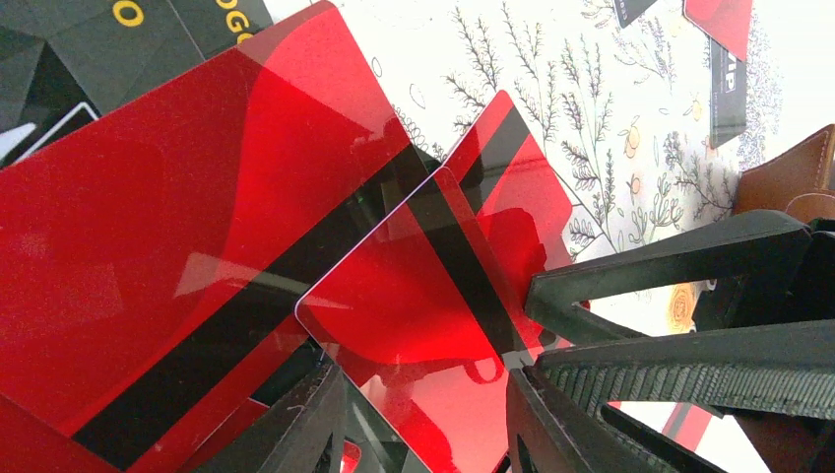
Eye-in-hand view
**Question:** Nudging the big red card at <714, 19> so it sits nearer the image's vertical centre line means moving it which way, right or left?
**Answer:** left

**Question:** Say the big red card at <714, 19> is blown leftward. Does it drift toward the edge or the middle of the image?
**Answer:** the middle

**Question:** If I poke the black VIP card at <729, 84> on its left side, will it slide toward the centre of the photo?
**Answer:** no

